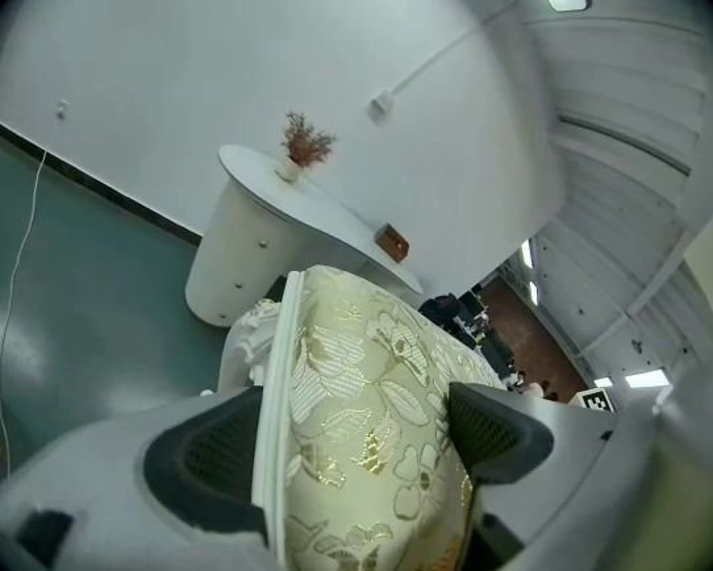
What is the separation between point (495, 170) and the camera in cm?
117.5

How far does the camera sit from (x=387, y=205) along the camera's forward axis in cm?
123.5

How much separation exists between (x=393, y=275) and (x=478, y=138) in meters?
1.10

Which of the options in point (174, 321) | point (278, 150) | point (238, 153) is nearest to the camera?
point (238, 153)

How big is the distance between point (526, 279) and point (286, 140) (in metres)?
6.21

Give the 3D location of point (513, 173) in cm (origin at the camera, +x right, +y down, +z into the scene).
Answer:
(124.3, -90.1, 120.8)

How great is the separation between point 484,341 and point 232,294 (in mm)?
4048

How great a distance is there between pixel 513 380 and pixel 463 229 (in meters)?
3.43

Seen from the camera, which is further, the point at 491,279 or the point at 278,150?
the point at 491,279

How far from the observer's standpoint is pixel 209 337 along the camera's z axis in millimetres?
818

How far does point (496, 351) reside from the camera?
3.02 m

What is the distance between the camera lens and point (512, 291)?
17.267 ft

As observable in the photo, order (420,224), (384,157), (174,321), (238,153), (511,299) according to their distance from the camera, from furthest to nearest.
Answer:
(511,299)
(420,224)
(384,157)
(174,321)
(238,153)

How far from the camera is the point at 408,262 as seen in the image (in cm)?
161.6

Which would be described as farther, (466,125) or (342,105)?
(466,125)

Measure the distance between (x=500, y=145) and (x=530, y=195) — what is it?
2.267 feet

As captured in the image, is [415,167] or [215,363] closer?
[215,363]

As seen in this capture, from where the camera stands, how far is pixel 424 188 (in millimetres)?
1199

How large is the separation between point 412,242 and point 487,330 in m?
3.24

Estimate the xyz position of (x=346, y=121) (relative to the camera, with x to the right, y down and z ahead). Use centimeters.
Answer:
(-5.1, -84.5, 85.5)

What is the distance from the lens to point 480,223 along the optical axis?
1.49 m

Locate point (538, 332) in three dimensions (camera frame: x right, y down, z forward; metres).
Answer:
(5.320, 1.343, 4.496)

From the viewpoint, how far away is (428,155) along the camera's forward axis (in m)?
1.05
